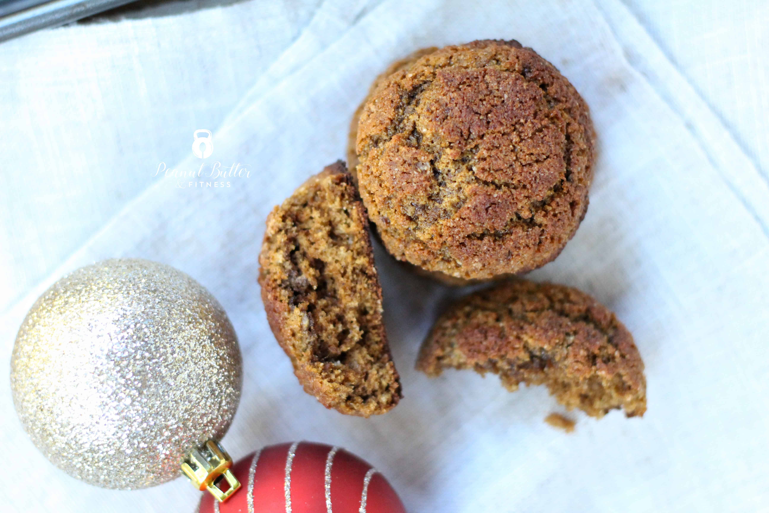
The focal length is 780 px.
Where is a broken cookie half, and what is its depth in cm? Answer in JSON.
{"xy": [328, 295], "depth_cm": 21.1}
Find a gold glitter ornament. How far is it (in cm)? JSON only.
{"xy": [126, 371], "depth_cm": 18.3}
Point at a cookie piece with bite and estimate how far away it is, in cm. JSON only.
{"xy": [541, 345], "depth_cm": 21.8}
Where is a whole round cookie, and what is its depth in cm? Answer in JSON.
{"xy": [475, 161], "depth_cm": 19.2}
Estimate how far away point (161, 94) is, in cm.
24.8
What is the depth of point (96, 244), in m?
0.24
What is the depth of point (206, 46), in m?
0.25
